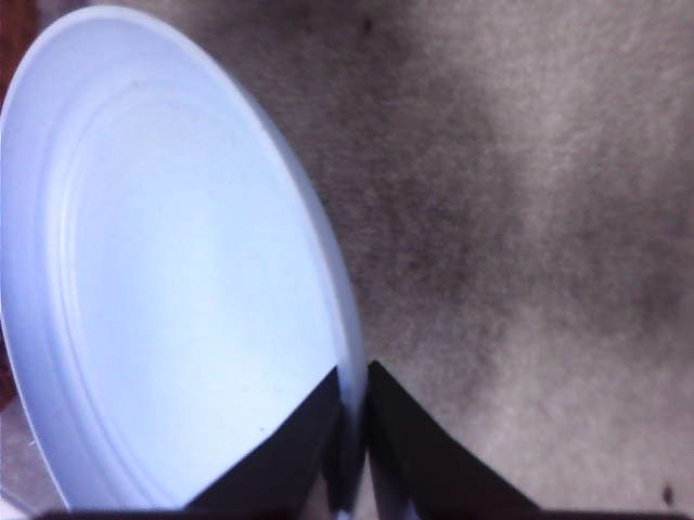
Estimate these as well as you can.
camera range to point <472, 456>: 7.9 cm
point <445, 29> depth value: 15.2 cm
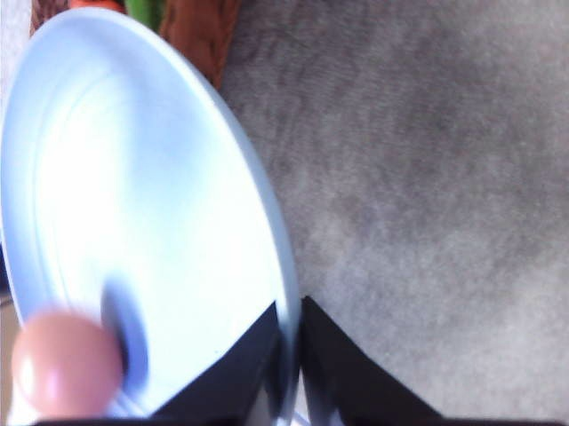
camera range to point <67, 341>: 17.7 cm
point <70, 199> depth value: 20.4 cm
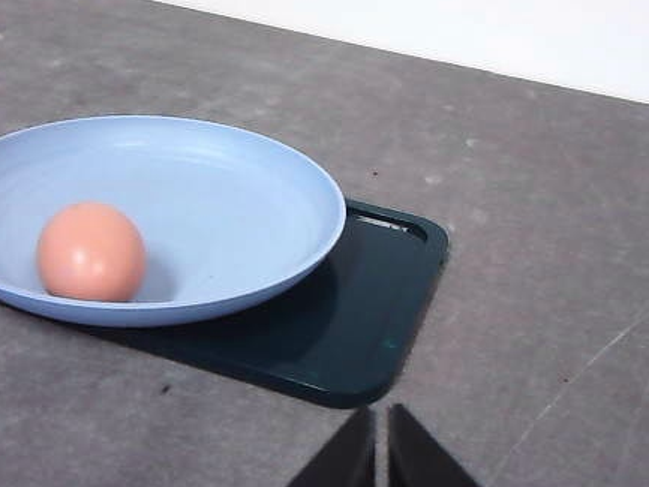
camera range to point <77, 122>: 41.9 cm
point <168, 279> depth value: 33.8 cm
